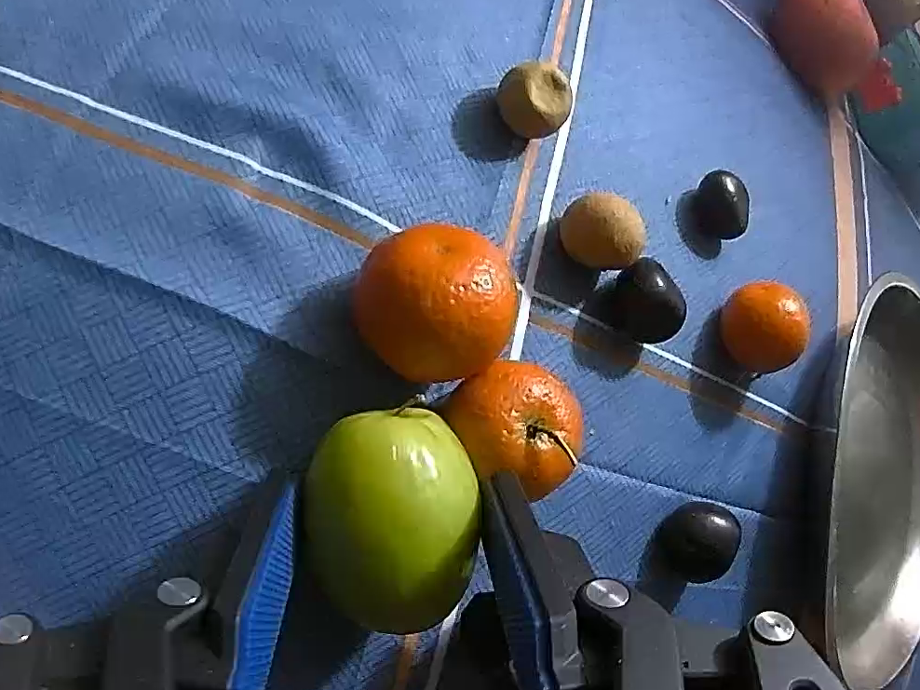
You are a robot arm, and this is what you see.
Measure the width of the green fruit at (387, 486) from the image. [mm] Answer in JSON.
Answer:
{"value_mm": 37}
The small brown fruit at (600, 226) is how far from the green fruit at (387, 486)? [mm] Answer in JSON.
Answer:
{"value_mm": 101}
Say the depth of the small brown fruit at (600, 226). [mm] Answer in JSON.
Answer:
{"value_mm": 159}
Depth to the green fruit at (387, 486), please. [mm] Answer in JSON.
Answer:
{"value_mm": 109}
